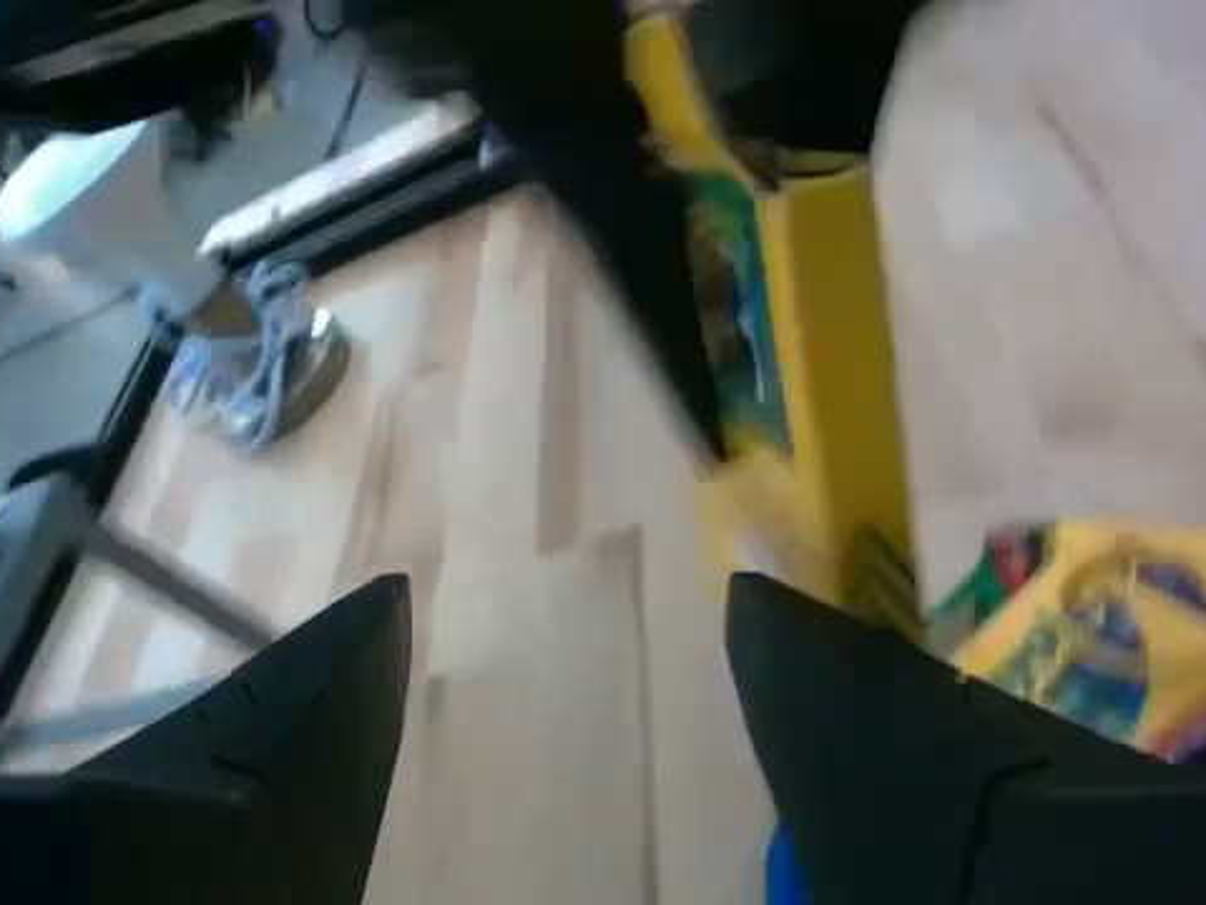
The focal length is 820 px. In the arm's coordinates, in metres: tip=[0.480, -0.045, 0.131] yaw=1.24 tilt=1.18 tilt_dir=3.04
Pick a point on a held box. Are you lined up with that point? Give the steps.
Held box: pixel (795, 330)
Where the gripper would land if lowered vertically: (819, 900)
Gap right in the picture ~ 0.038 m, after correcting for the viewing angle (in raw pixels, the point is left of the landing spot)
Gap up in the picture ~ 0.004 m
Picture right, in the arm's axes = (cos(yaw), sin(yaw)) = (cos(1.24), sin(1.24)) = (0.325, 0.946)
Picture up, in the arm's axes = (-sin(yaw), cos(yaw)) = (-0.946, 0.325)
Move = gap right * picture right + gap up * picture up = 0.038 * (0.325, 0.946) + 0.004 * (-0.946, 0.325) = (0.009, 0.037) m
Goal = tip + move = (0.480, -0.045) + (0.009, 0.037) = (0.489, -0.008) m
Distance to move = sqrt(0.009**2 + 0.037**2) = 0.038 m
Lined up (within 0.02 m)? 0.038 >= 0.02, so no
